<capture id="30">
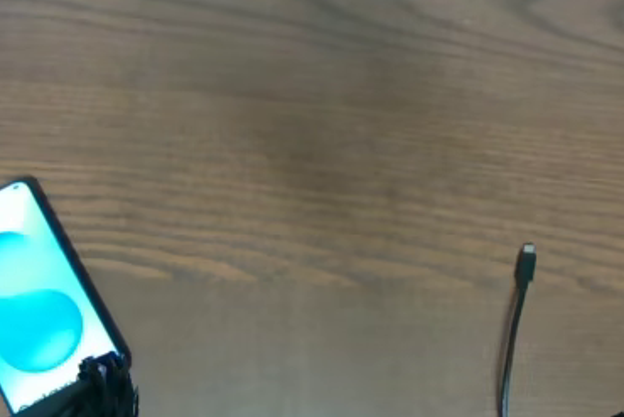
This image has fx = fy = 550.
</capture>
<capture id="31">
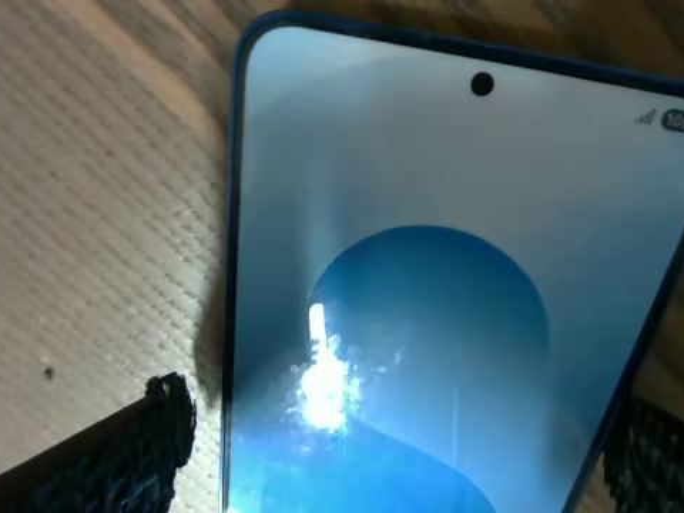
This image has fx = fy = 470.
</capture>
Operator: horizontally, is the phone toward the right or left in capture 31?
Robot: Right.
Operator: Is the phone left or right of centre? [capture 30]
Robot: Left.
